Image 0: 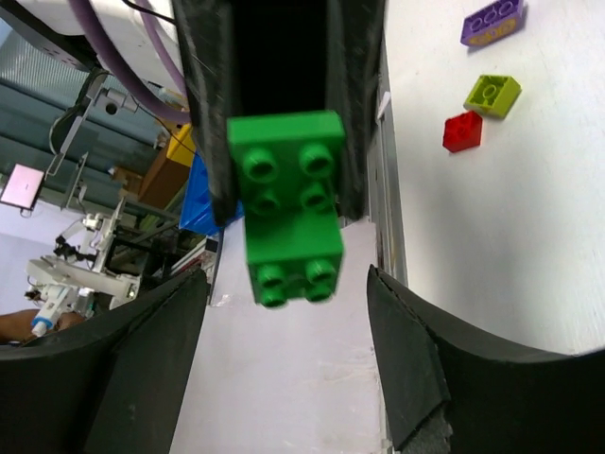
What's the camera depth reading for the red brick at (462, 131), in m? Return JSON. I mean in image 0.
{"estimate_m": 0.372}
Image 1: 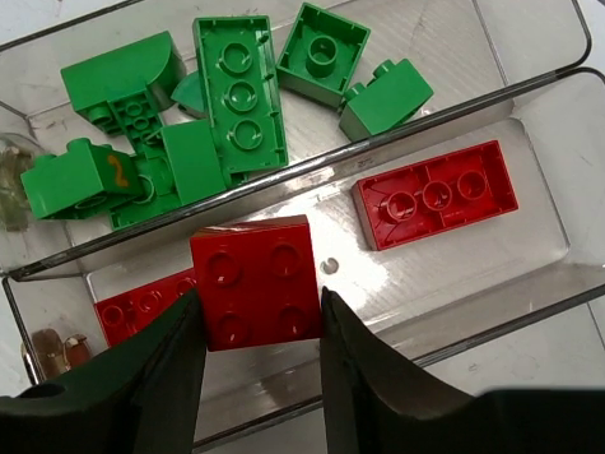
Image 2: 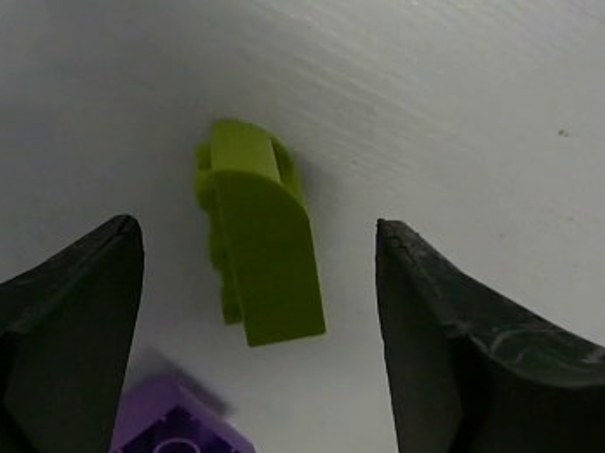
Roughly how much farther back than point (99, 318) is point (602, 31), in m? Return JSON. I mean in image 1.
{"estimate_m": 0.046}
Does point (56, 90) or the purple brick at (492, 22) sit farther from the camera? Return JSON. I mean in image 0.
{"estimate": "point (56, 90)"}
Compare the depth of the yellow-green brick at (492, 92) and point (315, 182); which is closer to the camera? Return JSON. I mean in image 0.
{"estimate": "point (315, 182)"}
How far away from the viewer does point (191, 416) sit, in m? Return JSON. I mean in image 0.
{"estimate_m": 0.732}
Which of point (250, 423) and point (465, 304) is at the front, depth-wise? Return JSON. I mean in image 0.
{"estimate": "point (465, 304)"}
